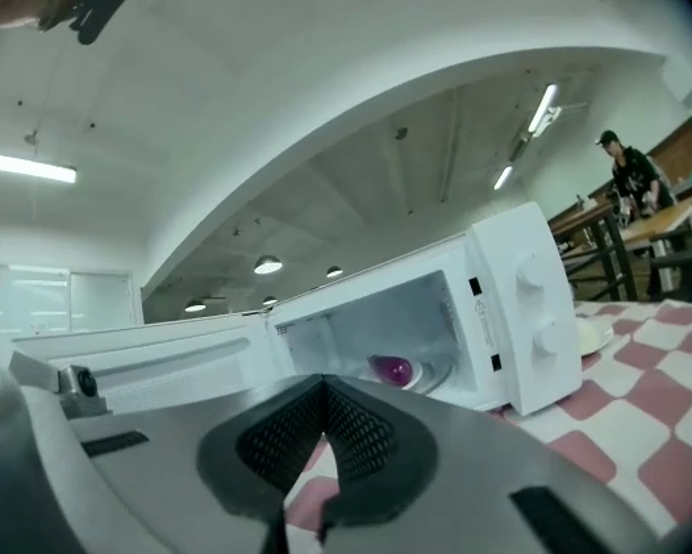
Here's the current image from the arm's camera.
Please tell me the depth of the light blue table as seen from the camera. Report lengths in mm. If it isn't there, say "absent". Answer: absent
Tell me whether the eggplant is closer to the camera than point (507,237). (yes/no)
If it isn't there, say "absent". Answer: No.
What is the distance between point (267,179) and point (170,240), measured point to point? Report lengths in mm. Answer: 1401
